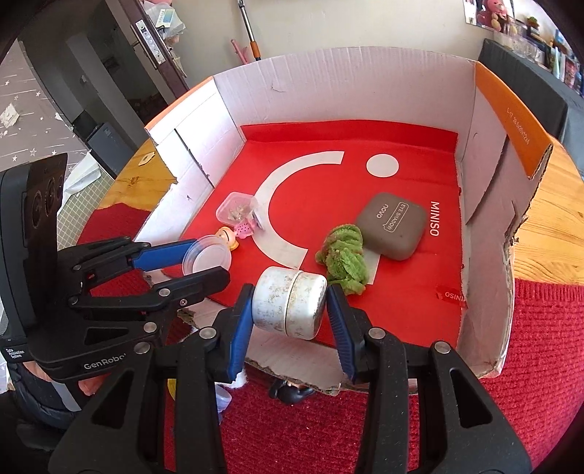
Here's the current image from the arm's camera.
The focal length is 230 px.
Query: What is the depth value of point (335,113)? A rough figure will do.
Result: About 0.21 m
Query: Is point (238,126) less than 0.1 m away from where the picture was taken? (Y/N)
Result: N
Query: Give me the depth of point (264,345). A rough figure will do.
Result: About 0.11 m
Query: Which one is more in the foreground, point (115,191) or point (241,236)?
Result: Point (241,236)
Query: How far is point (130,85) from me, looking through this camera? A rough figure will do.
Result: About 2.30 m
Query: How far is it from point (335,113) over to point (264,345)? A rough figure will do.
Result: About 0.22 m
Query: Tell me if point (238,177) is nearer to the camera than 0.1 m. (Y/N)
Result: N
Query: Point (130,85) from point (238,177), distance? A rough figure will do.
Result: About 3.93 m
